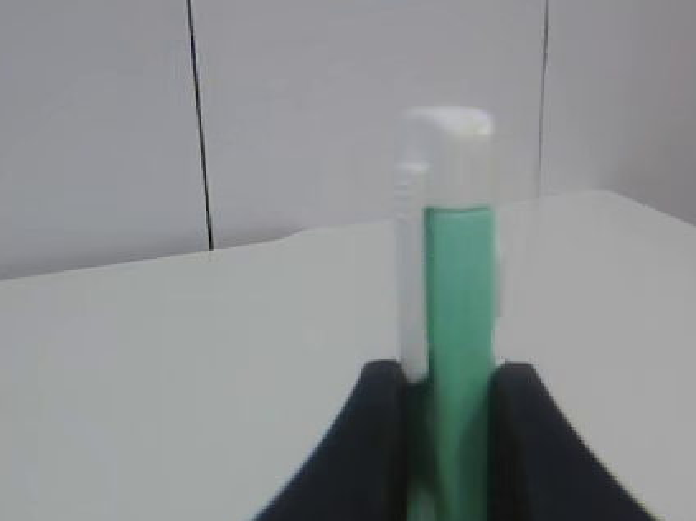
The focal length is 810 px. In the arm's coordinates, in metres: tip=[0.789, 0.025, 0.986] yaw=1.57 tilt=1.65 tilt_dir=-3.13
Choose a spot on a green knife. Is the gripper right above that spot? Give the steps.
Green knife: pixel (459, 388)
Spot straight below the gripper: (450, 424)
Offset right in the image ≈ 0.001 m
Offset up in the image ≈ -0.006 m (measured in the arm's xy plane; from this camera angle, the point appears above the landing spot)
Image right, in the arm's axes = (cos(yaw), sin(yaw)) = (cos(1.57), sin(1.57)) = (0.001, 1.000)
Image up, in the arm's axes = (-sin(yaw), cos(yaw)) = (-1.000, 0.001)
Move = offset right × image right + offset up × image up = 0.001 × (0.001, 1.000) + (-0.006) × (-1.000, 0.001) = (0.006, 0.001) m
Goal = tip + move = (0.789, 0.025) + (0.006, 0.001) = (0.795, 0.026) m
Distance to move = √(0.006² + 0.001²) = 0.006 m
Lined up (within 0.02 m)? 0.006 < 0.02, so yes
